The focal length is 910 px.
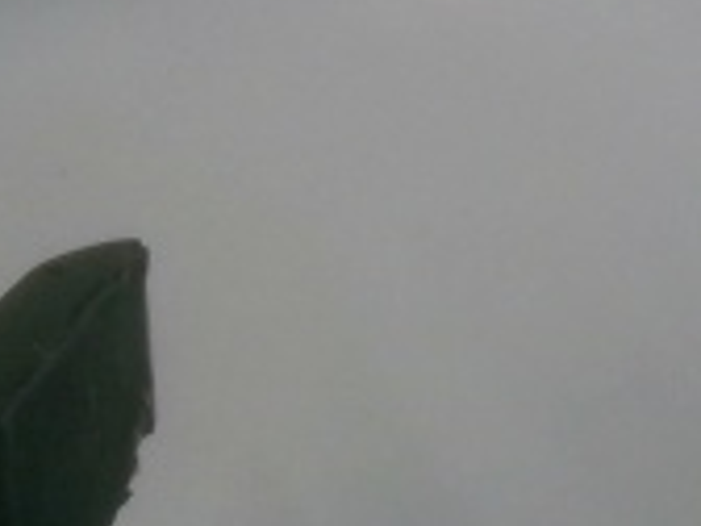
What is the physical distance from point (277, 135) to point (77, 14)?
0.098m

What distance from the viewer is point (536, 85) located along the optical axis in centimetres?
30.4

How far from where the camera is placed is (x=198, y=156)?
0.892ft

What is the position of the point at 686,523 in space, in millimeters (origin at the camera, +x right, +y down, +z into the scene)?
(73, 56, 194)

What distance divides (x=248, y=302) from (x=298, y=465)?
4.9 cm

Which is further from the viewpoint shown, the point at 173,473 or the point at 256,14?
the point at 256,14

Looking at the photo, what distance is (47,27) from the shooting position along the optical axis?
0.315 meters

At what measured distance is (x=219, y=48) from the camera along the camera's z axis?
31.2cm

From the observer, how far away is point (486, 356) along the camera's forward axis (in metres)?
0.224

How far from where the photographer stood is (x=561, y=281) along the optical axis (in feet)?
0.793

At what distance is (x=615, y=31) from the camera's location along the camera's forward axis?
0.331 metres

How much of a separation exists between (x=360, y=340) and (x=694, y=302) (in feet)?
0.297

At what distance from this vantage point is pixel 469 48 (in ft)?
1.046

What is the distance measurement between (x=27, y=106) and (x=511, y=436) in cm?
18.0

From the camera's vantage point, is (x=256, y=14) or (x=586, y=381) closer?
(x=586, y=381)

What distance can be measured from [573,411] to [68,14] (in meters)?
0.223

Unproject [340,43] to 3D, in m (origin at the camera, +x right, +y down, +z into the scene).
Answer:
(-0.003, -0.077, 0.317)

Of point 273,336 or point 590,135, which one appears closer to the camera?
point 273,336

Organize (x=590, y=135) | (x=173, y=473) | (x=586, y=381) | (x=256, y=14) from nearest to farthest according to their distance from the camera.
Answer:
(x=173, y=473) < (x=586, y=381) < (x=590, y=135) < (x=256, y=14)

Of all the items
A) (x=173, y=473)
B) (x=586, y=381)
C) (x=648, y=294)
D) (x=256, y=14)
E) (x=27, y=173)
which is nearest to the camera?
(x=173, y=473)

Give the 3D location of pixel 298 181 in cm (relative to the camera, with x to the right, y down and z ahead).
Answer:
(-1.5, -2.4, 26.6)

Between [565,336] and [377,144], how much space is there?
0.289 ft

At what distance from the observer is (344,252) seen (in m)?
0.247
